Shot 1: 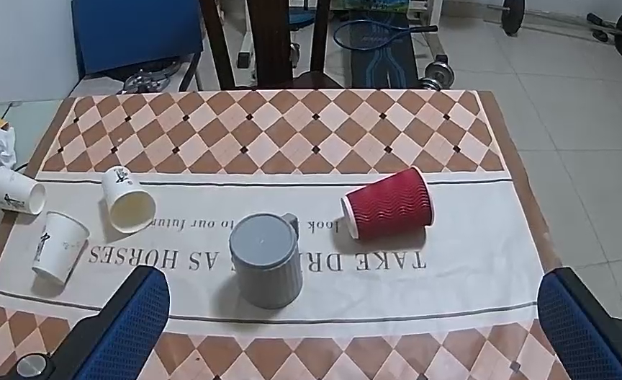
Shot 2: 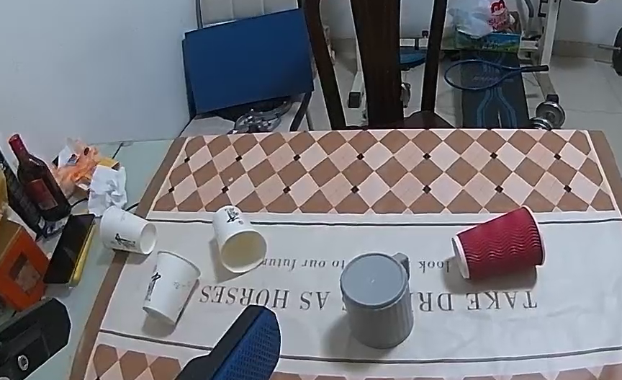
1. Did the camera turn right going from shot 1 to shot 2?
No.
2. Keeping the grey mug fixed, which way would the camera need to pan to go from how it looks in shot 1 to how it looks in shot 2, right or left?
Left.
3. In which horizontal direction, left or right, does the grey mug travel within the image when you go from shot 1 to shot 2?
Right.
